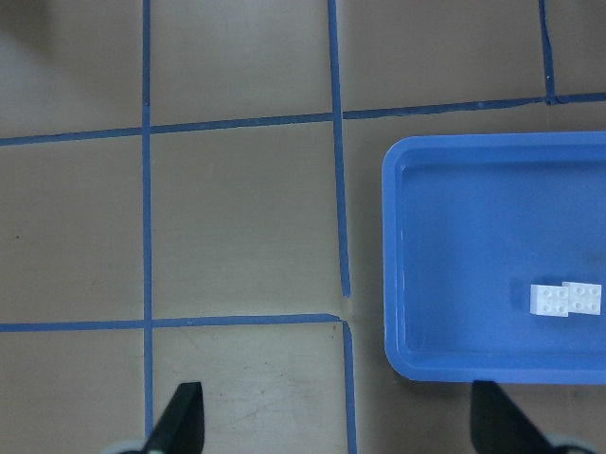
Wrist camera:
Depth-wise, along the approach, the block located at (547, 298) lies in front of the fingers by 303 mm.
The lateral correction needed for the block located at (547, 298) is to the right.
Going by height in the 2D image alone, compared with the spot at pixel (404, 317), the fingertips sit lower.
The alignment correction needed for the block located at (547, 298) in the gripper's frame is 247 mm right and 50 mm down.
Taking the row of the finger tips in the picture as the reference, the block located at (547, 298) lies above it.
